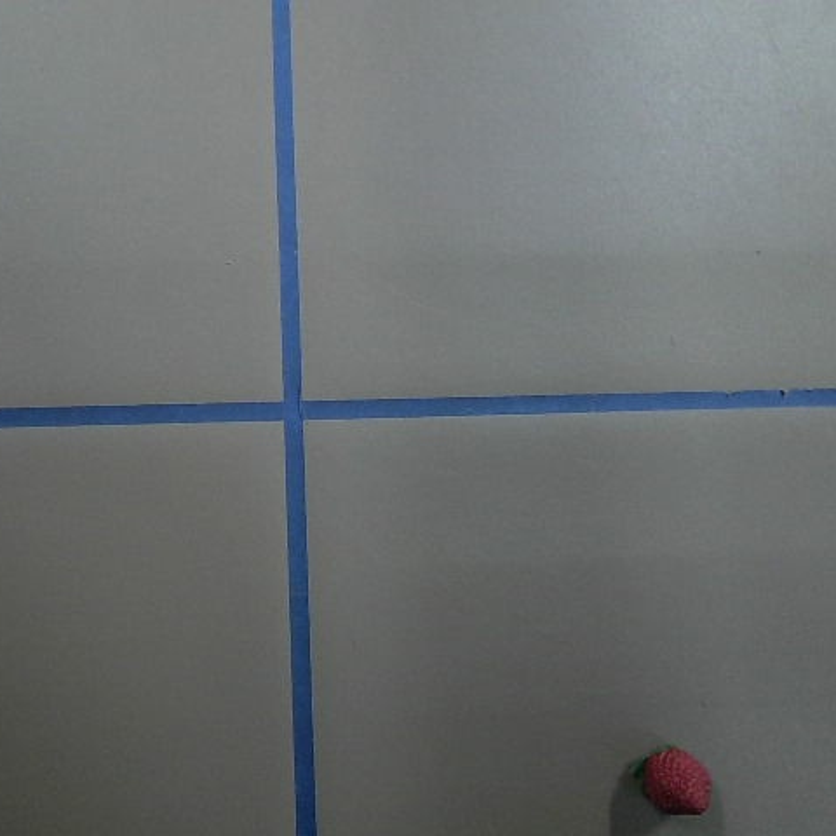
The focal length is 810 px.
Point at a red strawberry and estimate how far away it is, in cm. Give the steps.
Location: (674, 779)
Opposite edges: (655, 805), (698, 761)
Apparent size = √((698 - 655)² + (805 - 761)²) = 62 px
True size ≈ 3.0 cm
Depth = focal length × true size / apparent size = 810 × 3.0 / 62 = 39.2 cm
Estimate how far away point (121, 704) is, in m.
0.401
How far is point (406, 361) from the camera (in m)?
0.425
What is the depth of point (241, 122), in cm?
43.3
